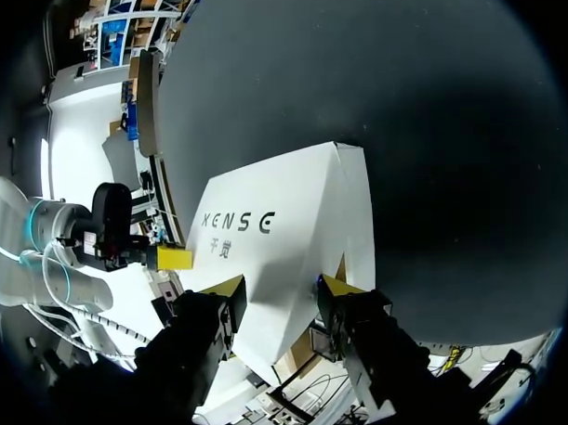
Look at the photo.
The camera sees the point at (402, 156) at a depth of 12.0 cm.
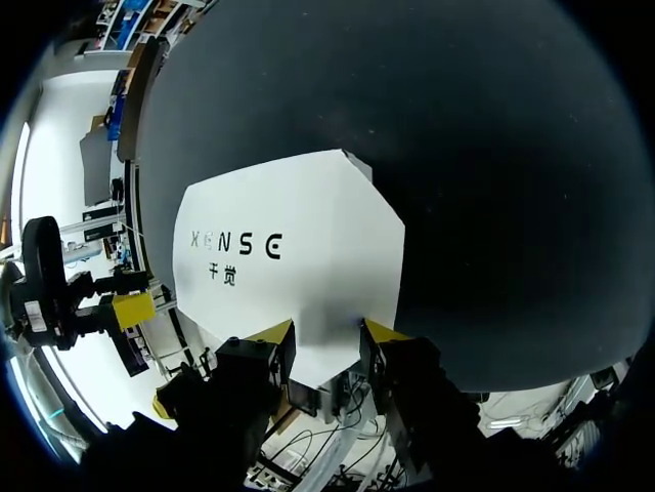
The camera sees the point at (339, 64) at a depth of 13.4 cm.
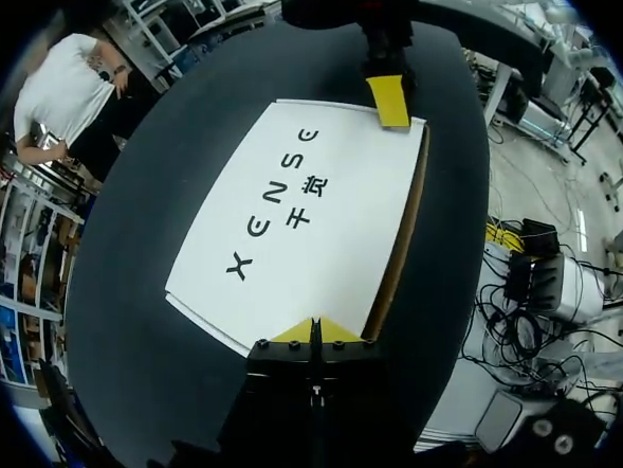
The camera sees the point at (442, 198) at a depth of 16.2 cm.
